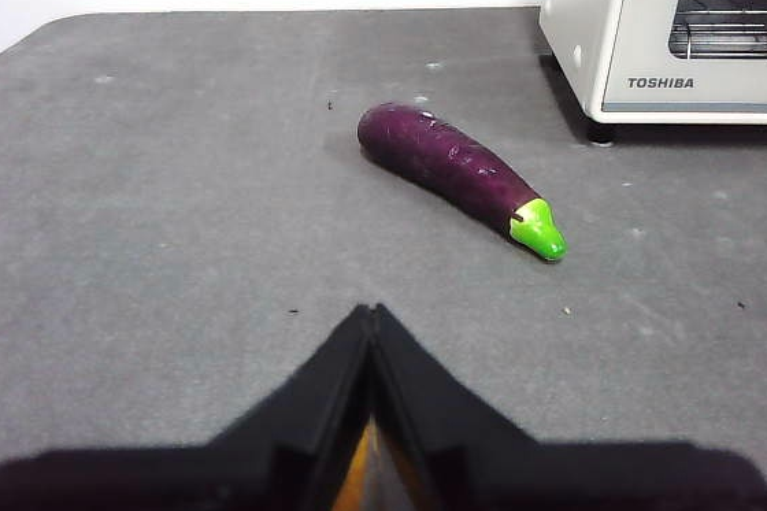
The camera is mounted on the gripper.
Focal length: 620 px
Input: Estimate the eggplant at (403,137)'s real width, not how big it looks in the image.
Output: ~1.4 inches
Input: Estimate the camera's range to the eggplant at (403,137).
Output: ~15.3 inches
